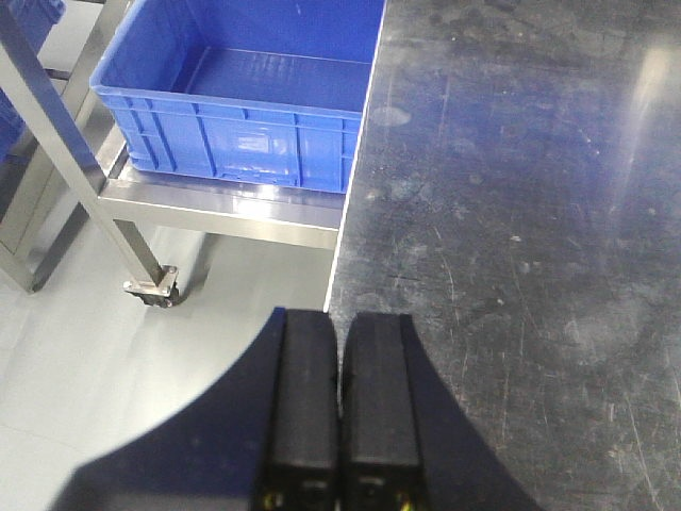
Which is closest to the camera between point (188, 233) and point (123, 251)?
point (123, 251)

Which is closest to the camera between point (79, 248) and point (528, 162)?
point (528, 162)

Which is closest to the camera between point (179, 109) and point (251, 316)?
point (179, 109)

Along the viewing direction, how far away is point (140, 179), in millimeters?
825

